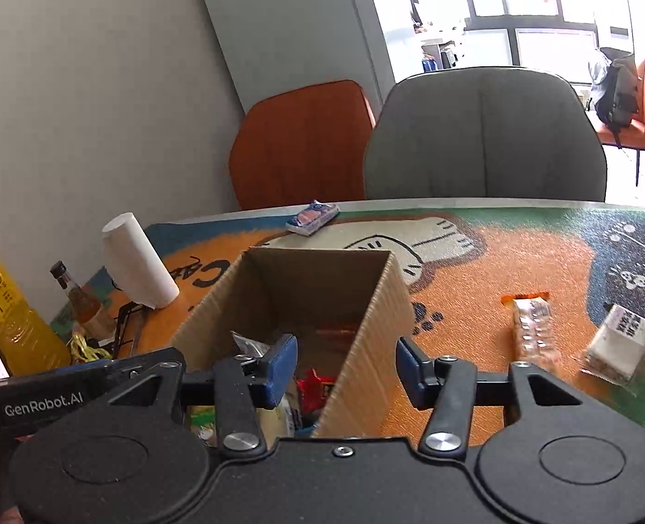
- Give me the range from the camera to the point at <537, 90>.
- 477 mm.
- Is the point at <265, 7> or is the point at <484, 27> the farther one from the camera?
- The point at <484, 27>.
- Please give distance of the paper roll @ <137, 260> from the point at <636, 241>.
- 657 mm.
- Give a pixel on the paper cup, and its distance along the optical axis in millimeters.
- Not in the image.
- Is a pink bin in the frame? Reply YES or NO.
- NO.
- how far away is the open cardboard box @ <315, 279> from the camera in this shot
- 307 mm.
- Find a white snack pack. Give the pixel, then the depth in millimeters.
- <619, 348>, 191 mm
